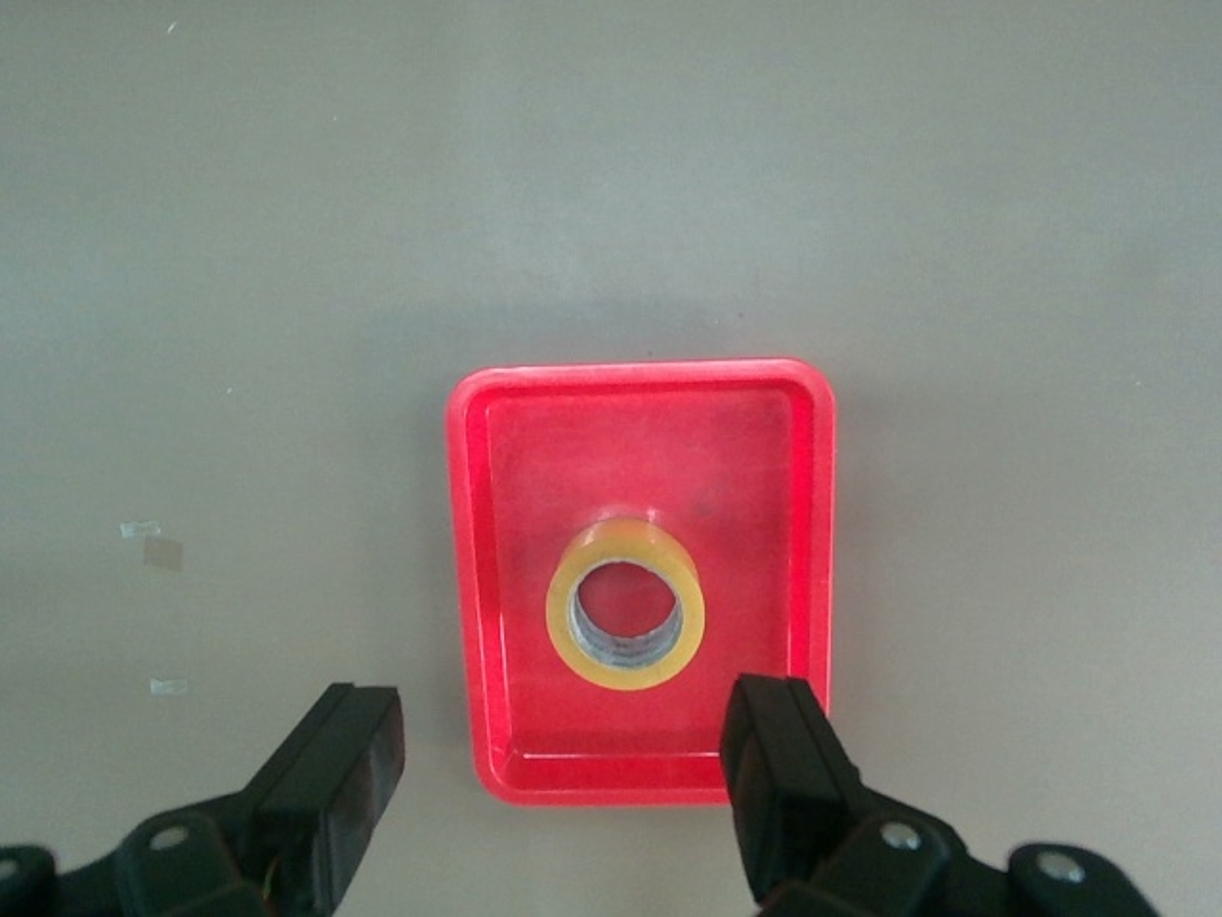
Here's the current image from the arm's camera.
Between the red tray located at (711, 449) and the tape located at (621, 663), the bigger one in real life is the red tray.
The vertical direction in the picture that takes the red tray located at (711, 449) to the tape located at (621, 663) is down.
